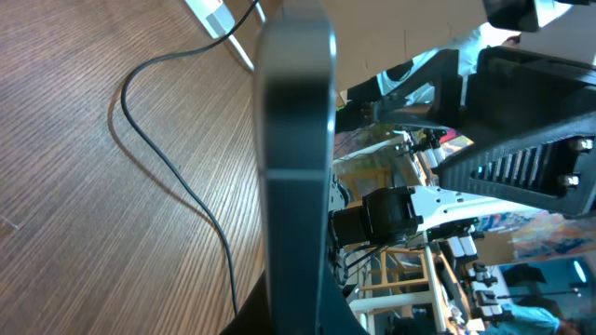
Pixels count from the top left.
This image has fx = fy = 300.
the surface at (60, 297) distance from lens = 19.4 cm
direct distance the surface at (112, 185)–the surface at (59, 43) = 12.3 cm
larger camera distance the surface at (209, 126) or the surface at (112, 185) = the surface at (209, 126)
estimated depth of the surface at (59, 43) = 24.2 cm
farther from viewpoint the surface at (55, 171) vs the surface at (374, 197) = the surface at (374, 197)
